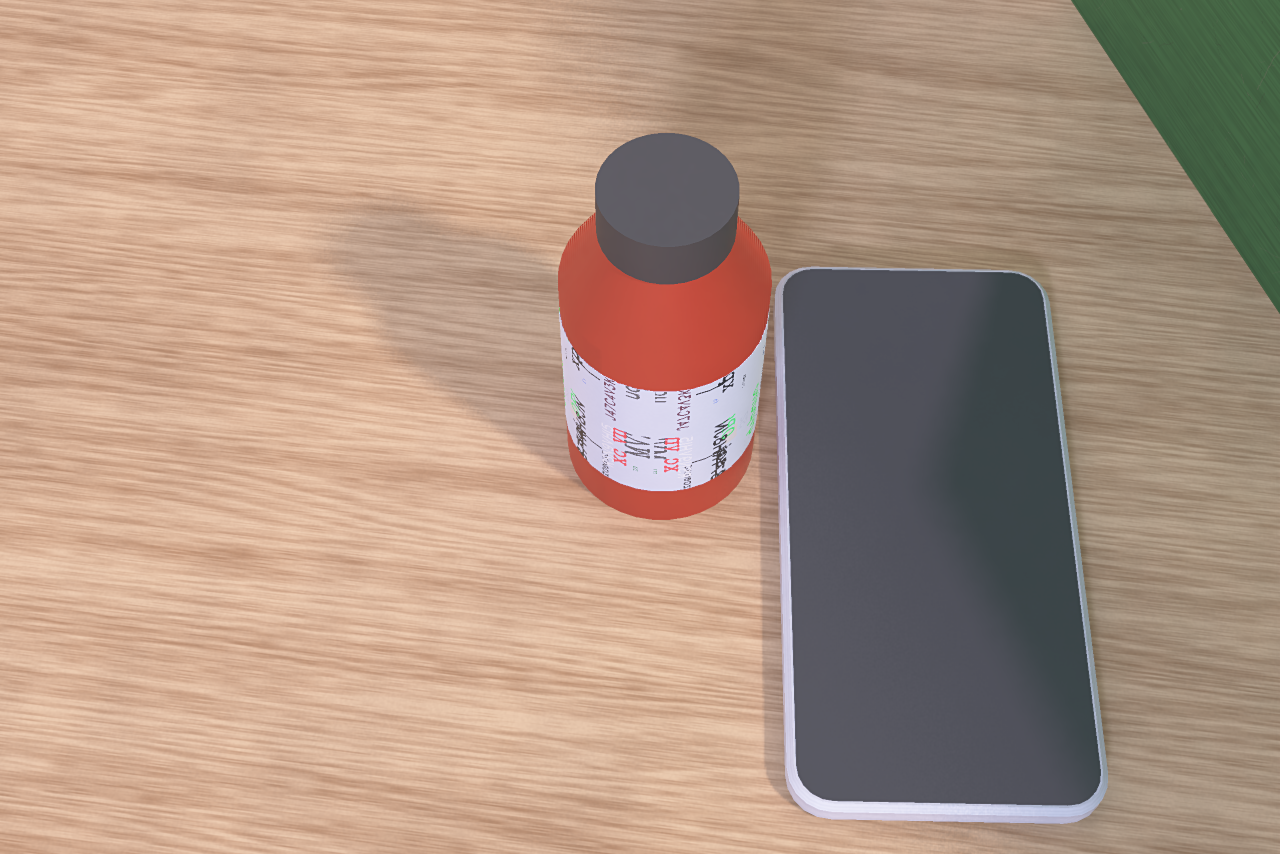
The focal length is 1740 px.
### For this image, determine the depth of the phone near column 930, row 552. Give it in inches.
About 16.6 inches.

### Say the depth of the bottle near column 663, row 330. Give it in inches.
About 14.6 inches.

### What's the camera depth reading for the spot at pixel column 981, row 463 in inches?
About 17.1 inches.

### Give the depth of the spot at pixel column 1206, row 154 relative to the camera. Give it in inches.
About 18.9 inches.

### Tell me the distance from the viewpoint to the spot at pixel column 130, row 760. Give it in inches.
About 15.8 inches.

### Can you tell how far the spot at pixel column 1230, row 9 is from the camera in inches?
About 17.6 inches.

### Tell me the distance from the viewpoint to the spot at pixel column 1005, row 627. Give it in inches.
About 16.2 inches.

### Need depth of the spot at pixel column 1247, row 164 from the camera. Give it in inches.
About 18.2 inches.

